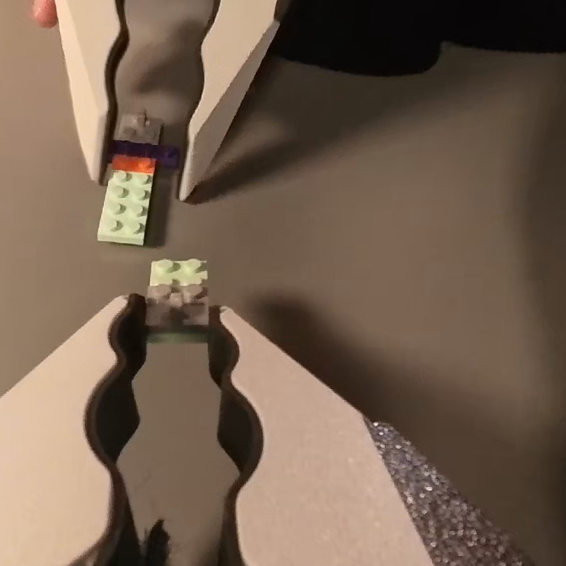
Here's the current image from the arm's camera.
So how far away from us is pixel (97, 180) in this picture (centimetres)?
20.5 centimetres
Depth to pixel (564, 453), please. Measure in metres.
0.187 metres
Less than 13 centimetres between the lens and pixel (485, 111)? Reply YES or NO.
NO
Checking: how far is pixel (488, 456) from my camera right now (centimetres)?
18.0 centimetres
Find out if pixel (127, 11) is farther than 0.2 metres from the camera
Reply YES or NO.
YES
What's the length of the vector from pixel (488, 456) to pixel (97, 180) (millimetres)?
161 millimetres
